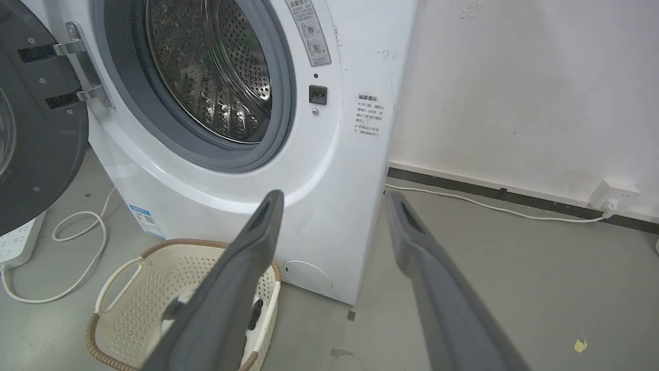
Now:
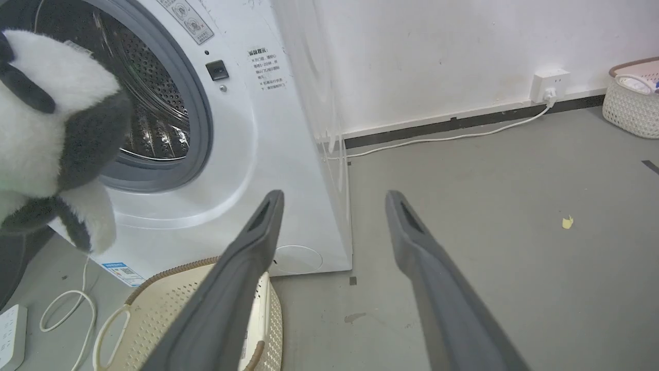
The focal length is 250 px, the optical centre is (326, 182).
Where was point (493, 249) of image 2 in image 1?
hidden
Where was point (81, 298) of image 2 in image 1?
[97, 222]
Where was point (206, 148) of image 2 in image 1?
[272, 152]
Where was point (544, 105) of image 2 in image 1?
[601, 213]
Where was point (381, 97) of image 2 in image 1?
[441, 142]
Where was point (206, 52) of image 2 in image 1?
[315, 75]
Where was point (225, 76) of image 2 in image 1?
[323, 102]
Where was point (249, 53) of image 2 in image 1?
[359, 96]
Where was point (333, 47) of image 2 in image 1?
[415, 79]
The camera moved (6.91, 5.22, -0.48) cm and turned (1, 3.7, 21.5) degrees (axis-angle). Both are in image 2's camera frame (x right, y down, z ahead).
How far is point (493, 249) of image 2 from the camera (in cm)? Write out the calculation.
Match in image 1: hidden, so can't triangulate
Estimated depth ≈ 54.9 cm
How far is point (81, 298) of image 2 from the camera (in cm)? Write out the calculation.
Match in image 1: (97, 222)
Lens distortion: too large to triangulate
Estimated depth ≈ 71.4 cm
